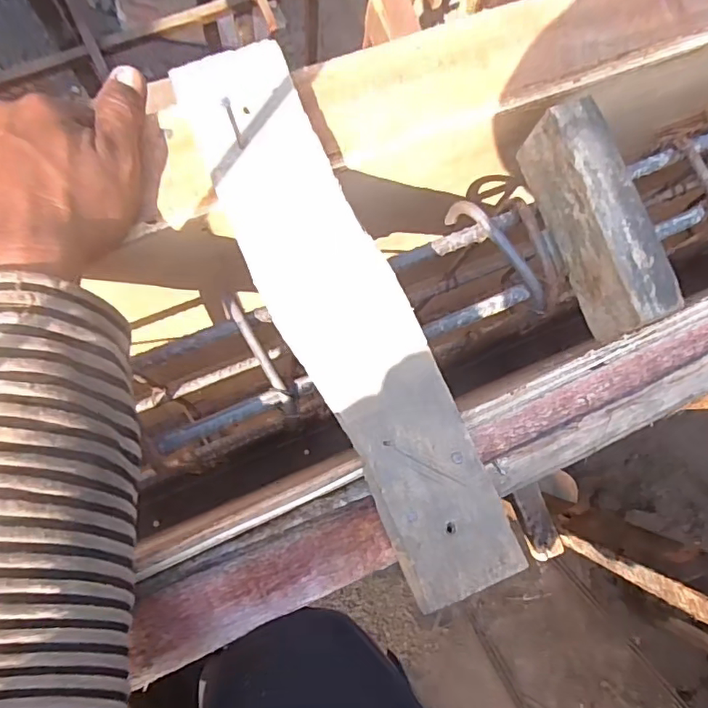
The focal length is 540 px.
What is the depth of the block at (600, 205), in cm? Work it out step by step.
Endpoints: (548, 110), (644, 327)
Physical size ≈ 16.0 cm
Apparent size = sqrt((644 - 548)^2 + (327 - 110)^2) = 237 px
Distance = focal length * physical size / apparent size = 540 * 16.0 / 237 = 36.5 cm
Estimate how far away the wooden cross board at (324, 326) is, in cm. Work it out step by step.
Endpoints: (208, 56), (479, 593)
Physical size ≈ 35.3 cm
Apparent size = sqrt((479 - 208)^2 + (593 - 56)^2) = 602 px
Distance = focal length * physical size / apparent size = 540 * 35.3 / 602 = 31.7 cm
